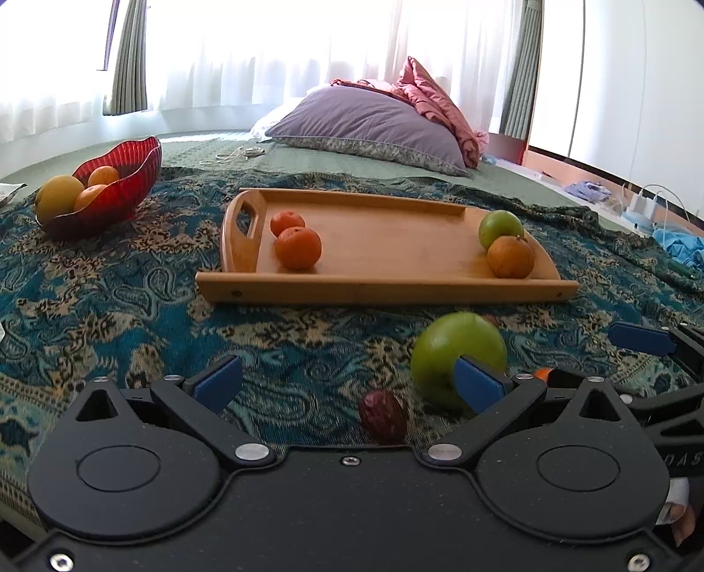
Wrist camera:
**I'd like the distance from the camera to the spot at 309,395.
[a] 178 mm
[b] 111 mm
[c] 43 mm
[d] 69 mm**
a

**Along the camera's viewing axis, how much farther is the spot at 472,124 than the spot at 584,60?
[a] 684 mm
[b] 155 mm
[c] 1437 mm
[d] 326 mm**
a

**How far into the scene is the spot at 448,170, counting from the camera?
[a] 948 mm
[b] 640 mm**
a

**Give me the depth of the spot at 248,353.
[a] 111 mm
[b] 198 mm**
b

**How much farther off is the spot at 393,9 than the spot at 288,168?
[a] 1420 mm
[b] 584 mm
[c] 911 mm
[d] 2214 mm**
b

